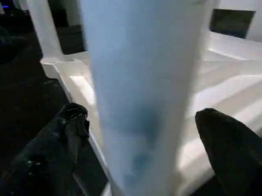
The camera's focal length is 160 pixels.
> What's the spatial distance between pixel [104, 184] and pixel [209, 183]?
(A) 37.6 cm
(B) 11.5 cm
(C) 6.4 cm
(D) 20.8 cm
B
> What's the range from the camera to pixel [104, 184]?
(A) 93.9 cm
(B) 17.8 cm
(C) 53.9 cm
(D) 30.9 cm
B
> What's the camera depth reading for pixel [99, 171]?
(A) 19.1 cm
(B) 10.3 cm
A
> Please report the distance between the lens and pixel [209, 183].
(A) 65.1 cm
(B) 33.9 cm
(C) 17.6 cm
C
